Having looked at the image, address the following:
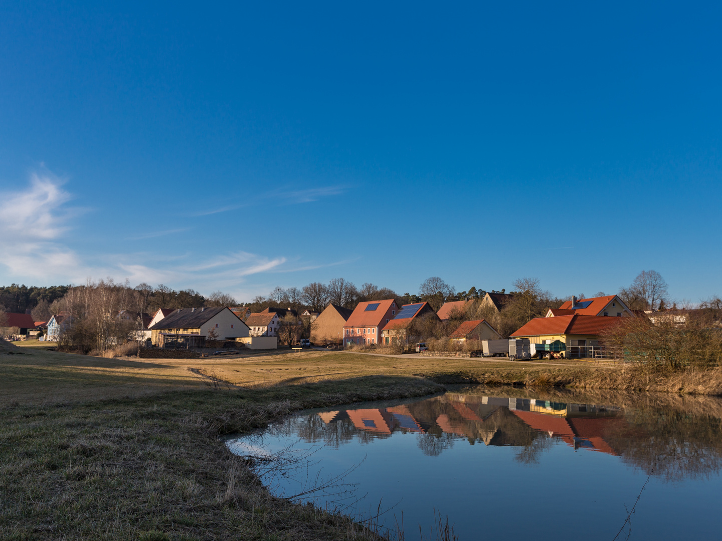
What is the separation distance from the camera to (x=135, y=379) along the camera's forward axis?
23.0 m

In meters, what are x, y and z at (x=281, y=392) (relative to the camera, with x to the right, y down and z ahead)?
(-3.49, 5.38, 20.65)

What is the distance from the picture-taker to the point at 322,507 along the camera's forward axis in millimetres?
8363

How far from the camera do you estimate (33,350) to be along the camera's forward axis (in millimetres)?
42116

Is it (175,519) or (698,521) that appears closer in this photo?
(175,519)

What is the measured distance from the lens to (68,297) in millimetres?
76732

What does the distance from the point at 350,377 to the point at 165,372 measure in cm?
1097

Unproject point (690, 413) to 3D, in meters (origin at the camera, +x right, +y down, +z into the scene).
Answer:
(13.68, 5.97, 19.64)

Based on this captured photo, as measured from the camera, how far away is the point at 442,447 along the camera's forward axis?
14054mm

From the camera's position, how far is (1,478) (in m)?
6.74

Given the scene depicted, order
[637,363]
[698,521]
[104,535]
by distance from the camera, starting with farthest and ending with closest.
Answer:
1. [637,363]
2. [698,521]
3. [104,535]

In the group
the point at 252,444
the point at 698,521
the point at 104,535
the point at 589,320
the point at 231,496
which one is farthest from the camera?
the point at 589,320

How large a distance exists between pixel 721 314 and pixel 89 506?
268 ft

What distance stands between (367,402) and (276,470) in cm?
1253

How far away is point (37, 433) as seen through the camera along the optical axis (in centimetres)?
957

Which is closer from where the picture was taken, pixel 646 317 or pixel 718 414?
pixel 718 414

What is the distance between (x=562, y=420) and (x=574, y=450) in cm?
538

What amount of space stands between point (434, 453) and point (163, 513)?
8.83 m

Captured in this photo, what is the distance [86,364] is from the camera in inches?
1208

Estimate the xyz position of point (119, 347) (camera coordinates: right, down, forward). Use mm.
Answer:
(-23488, 7537, 46016)

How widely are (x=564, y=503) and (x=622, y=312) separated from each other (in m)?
55.5

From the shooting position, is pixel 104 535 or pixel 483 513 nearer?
pixel 104 535

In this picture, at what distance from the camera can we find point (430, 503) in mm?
9173
